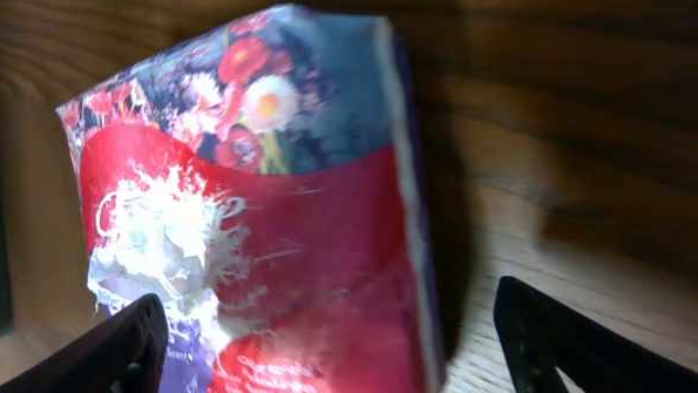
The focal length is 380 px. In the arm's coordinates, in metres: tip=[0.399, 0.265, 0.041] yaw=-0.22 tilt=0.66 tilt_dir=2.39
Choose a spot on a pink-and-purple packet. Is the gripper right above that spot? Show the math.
Pink-and-purple packet: at (245, 146)
Going straight down, the gripper lands at: (318, 320)
Error right in the image ≈ -0.013 m
Error up in the image ≈ 0.043 m
Image right, in the arm's axes = (cos(yaw), sin(yaw)) = (cos(-0.22), sin(-0.22)) = (0.976, -0.218)
Image up, in the arm's axes = (-sin(yaw), cos(yaw)) = (0.218, 0.976)
Move = error right × image right + error up × image up = -0.013 × (0.976, -0.218) + 0.043 × (0.218, 0.976) = (-0.003, 0.045) m
New position = tip + move = (0.399, 0.265) + (-0.003, 0.045) = (0.396, 0.310) m
Distance to move = √((-0.003)² + 0.045²) = 0.045 m
Lined up (within 0.02 m)? 0.045 ≥ 0.02, so no
